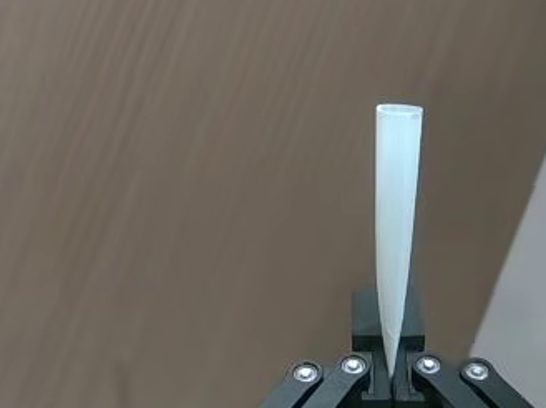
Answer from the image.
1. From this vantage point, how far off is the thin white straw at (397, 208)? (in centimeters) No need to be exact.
About 15 centimetres.
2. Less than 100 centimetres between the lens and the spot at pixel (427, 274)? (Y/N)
Y.
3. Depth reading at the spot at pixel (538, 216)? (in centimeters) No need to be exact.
About 75 centimetres.
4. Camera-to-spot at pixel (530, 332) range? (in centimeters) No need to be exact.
About 75 centimetres.
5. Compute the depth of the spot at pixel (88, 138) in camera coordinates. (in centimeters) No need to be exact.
About 36 centimetres.
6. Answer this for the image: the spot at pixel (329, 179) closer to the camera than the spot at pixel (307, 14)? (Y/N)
N.
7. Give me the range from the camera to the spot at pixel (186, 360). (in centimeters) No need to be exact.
About 47 centimetres.
